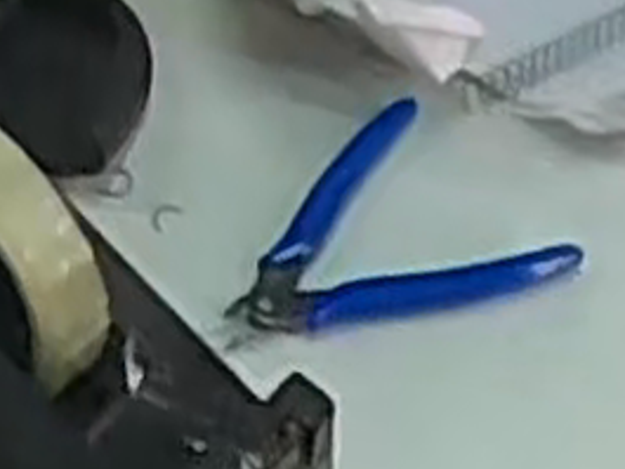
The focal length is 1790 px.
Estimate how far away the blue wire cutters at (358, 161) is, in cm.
61.6
